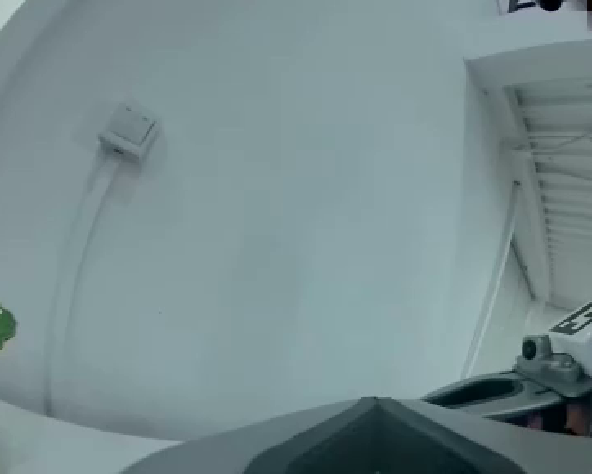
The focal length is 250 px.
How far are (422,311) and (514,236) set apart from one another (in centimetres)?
214.8

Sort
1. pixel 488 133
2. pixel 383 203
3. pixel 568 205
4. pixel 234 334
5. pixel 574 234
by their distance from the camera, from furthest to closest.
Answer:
pixel 574 234 → pixel 568 205 → pixel 488 133 → pixel 383 203 → pixel 234 334

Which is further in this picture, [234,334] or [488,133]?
[488,133]

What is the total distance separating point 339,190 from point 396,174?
0.802 ft

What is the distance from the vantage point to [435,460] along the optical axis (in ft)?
0.16

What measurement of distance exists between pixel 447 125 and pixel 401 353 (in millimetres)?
1001

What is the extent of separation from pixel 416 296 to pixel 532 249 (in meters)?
2.50

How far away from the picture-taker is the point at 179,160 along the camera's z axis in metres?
0.48

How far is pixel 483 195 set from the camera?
1132mm

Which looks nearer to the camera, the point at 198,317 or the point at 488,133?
the point at 198,317

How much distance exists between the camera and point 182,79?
46.7 cm

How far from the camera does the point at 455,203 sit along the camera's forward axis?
0.97 metres

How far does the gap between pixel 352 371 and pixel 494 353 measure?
266.9cm

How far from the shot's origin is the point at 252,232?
0.56m

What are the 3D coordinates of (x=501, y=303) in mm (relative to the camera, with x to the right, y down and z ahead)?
(2150, 670, 1952)

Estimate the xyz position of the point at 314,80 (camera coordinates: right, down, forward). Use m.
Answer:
(0.028, -0.397, 0.597)

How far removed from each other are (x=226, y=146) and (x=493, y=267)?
1745mm

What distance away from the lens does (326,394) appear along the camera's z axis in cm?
67.8

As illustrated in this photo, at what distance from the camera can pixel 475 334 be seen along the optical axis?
1.28m

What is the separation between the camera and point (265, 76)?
542mm

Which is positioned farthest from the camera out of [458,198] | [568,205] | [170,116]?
[568,205]

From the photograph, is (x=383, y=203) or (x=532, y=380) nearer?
(x=532, y=380)

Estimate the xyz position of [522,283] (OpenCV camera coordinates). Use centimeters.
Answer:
(311.3, 57.5, 244.7)
